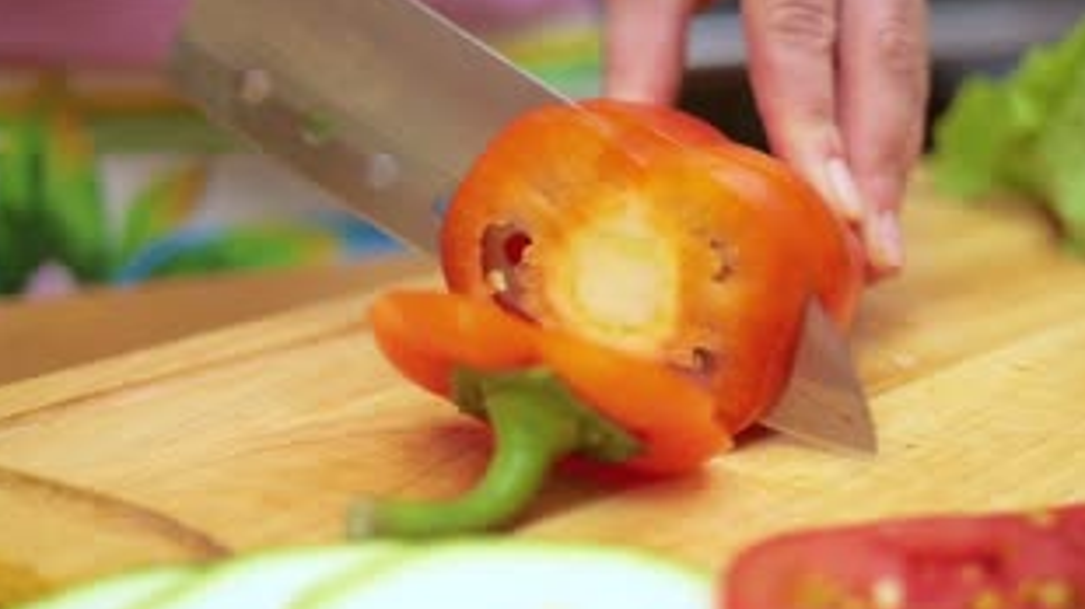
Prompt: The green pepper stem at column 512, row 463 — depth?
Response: Maybe 58.7 cm.

